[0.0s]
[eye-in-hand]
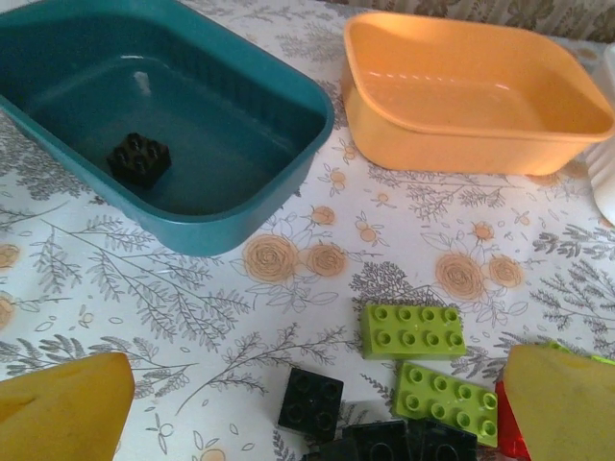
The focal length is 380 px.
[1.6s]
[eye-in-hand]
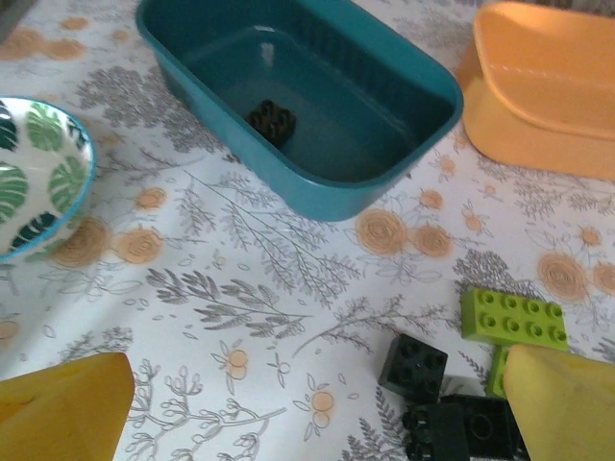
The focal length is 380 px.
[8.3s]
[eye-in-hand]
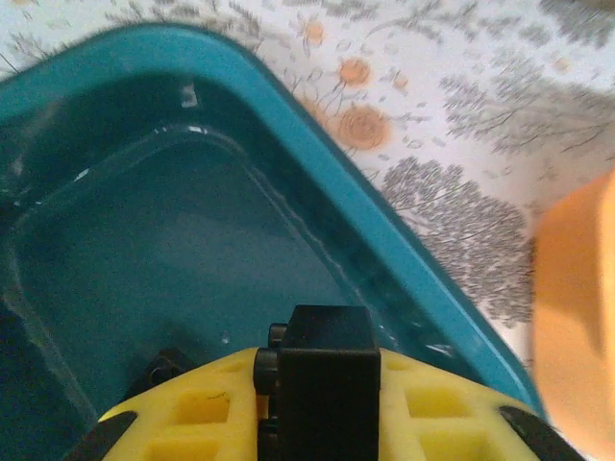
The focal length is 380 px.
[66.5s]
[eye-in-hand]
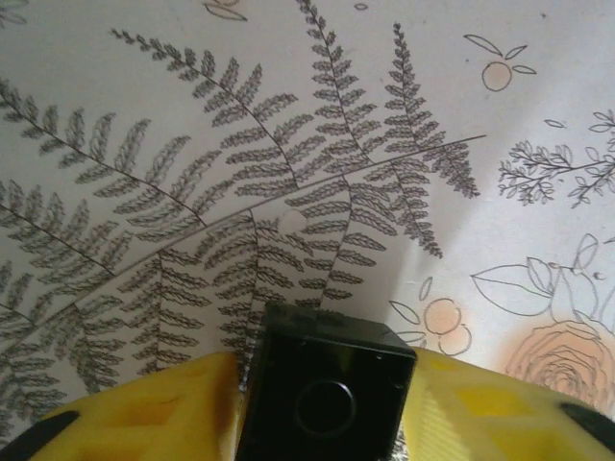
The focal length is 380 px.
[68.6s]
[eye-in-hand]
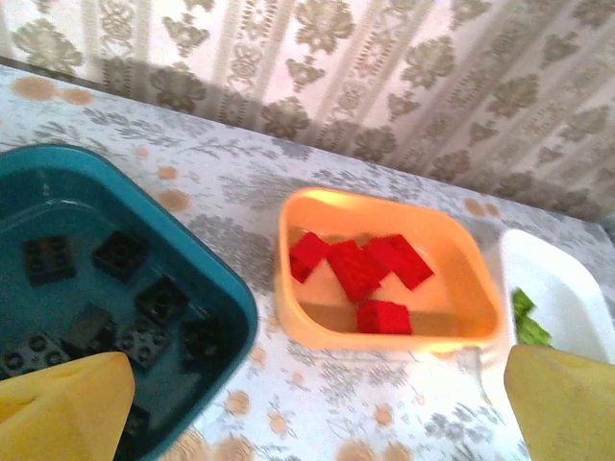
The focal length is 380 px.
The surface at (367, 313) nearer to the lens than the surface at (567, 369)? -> no
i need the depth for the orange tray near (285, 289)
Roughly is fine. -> about 31 cm
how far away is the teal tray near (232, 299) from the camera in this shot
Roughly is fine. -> about 31 cm
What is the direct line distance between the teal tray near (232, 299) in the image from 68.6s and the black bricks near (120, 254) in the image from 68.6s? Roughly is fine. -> about 11 cm
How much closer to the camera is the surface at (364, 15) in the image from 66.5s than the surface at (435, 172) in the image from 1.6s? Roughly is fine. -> 23 cm
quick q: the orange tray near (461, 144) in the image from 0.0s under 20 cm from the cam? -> no
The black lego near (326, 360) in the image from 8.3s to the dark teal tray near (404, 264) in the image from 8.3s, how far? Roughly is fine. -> about 9 cm
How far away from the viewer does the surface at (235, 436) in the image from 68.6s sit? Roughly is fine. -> about 30 cm
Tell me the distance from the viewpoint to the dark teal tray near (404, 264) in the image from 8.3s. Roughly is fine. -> about 15 cm
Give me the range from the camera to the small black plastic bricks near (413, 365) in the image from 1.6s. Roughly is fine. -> about 22 cm
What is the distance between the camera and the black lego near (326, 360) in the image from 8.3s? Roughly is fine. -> about 6 cm
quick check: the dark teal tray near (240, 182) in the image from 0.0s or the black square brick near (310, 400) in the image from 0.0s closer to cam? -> the black square brick
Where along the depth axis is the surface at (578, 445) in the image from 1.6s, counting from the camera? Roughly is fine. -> about 7 cm
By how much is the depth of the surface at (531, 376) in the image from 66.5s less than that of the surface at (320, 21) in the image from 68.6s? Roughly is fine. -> 30 cm
